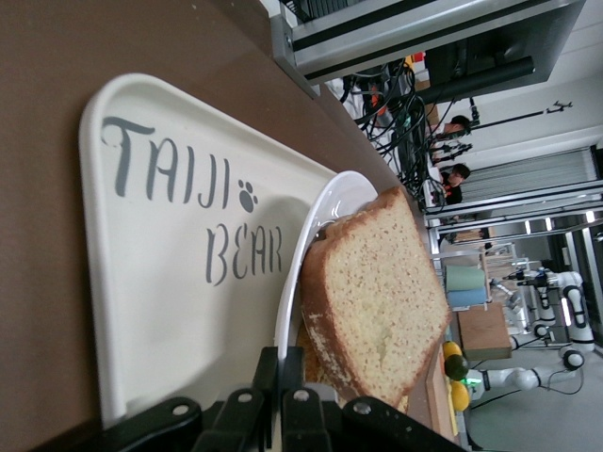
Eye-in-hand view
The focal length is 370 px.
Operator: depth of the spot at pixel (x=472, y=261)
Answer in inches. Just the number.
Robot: 43.6
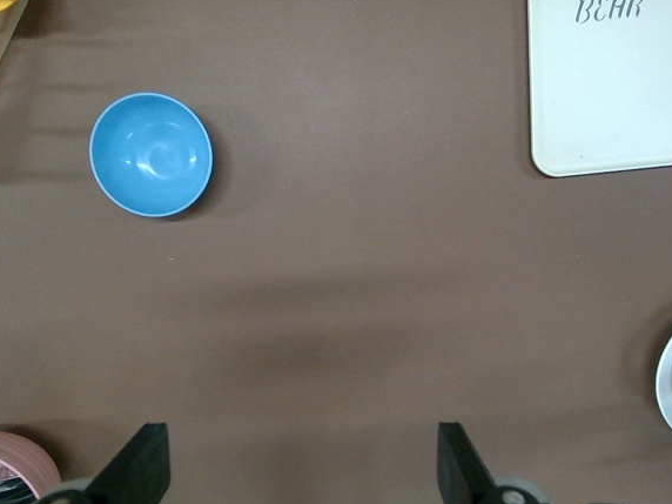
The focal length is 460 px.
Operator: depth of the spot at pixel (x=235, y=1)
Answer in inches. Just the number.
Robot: 21.0
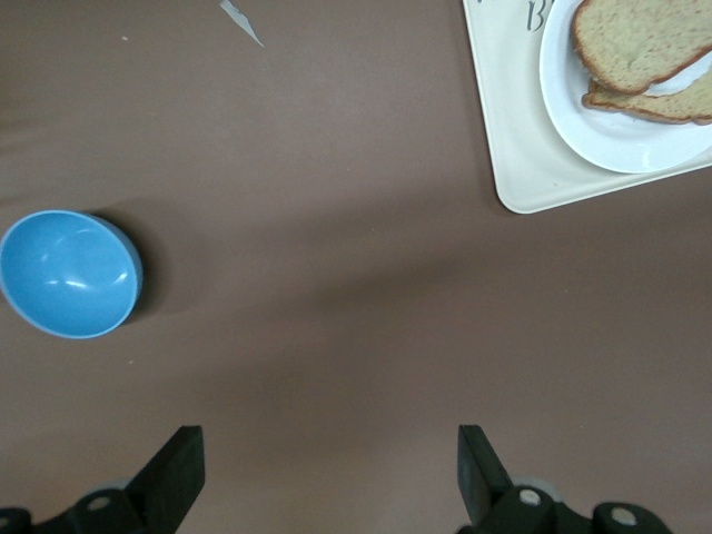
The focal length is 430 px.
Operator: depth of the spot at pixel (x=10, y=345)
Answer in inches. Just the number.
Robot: 19.9
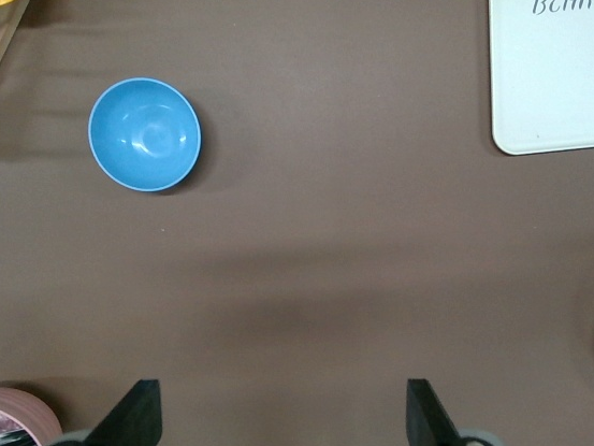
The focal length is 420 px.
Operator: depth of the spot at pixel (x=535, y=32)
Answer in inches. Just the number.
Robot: 21.3
